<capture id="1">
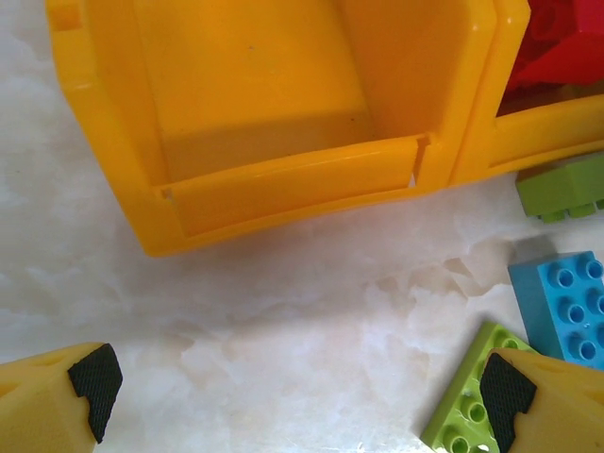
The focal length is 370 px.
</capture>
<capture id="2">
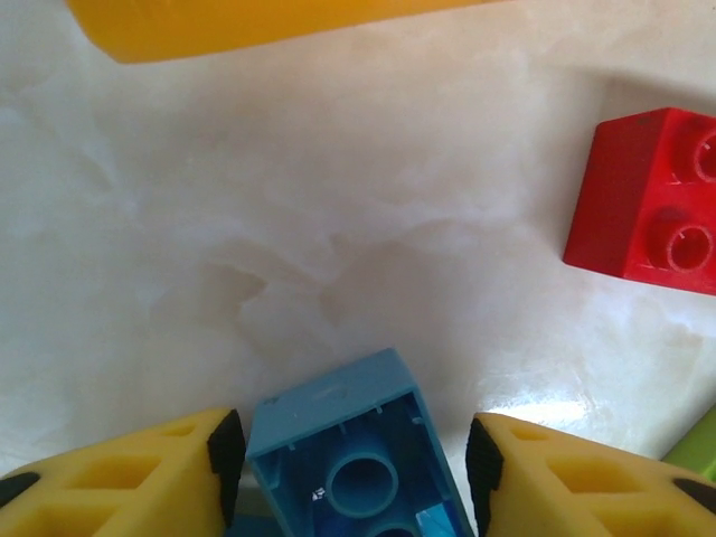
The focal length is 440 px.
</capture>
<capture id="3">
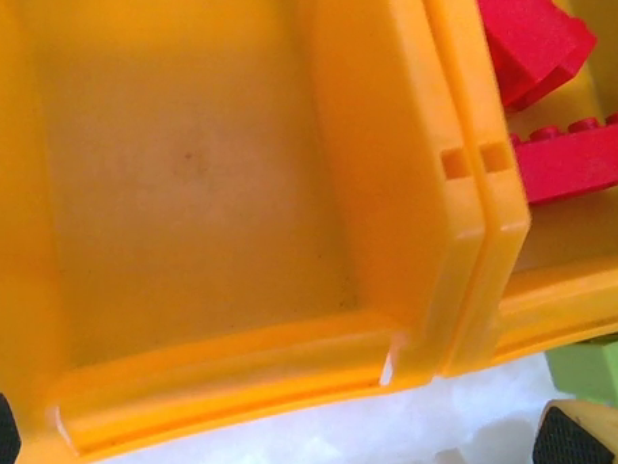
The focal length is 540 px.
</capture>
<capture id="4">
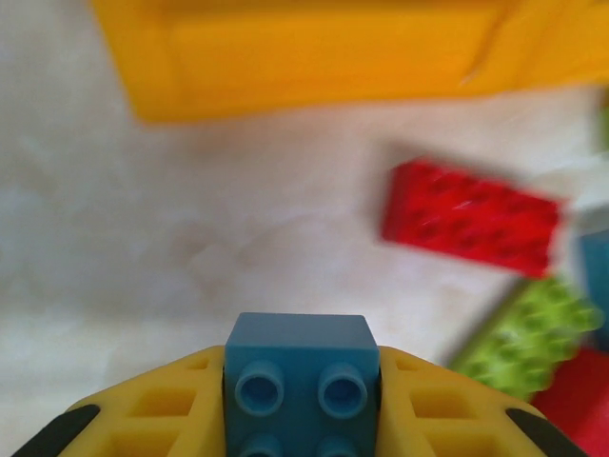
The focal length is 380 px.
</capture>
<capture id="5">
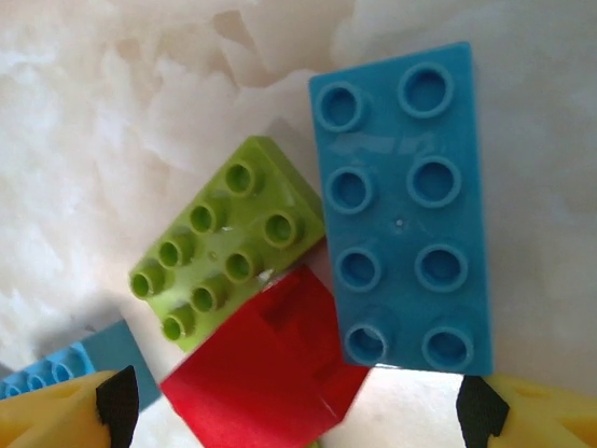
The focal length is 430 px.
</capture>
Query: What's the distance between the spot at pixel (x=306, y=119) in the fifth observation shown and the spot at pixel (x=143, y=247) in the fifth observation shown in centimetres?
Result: about 7.2 centimeters
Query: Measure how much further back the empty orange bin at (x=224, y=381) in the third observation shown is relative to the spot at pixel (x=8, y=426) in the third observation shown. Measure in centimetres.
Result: about 5.0 centimeters
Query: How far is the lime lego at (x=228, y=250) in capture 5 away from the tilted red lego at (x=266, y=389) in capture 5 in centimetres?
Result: about 3.9 centimeters
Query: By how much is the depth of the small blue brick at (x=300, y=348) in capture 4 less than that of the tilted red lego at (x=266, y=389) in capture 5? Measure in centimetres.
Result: 2.2 centimeters
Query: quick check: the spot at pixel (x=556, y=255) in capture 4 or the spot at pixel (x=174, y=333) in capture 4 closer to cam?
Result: the spot at pixel (x=174, y=333) in capture 4
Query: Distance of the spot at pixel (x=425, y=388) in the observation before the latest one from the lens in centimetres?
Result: about 7.0 centimeters
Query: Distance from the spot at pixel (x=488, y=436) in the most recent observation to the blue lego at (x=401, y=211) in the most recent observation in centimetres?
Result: about 4.7 centimeters
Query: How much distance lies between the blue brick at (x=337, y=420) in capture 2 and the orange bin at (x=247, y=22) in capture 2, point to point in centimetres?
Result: about 7.5 centimeters
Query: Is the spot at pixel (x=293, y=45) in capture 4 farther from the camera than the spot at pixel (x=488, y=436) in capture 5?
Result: yes
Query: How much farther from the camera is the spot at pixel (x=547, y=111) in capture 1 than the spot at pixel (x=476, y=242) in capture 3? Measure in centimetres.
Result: 2.4 centimeters
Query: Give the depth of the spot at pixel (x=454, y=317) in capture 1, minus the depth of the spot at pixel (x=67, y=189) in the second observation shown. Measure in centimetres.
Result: 9.2 centimeters
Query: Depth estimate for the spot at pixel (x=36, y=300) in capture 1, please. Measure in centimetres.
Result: about 14.9 centimeters
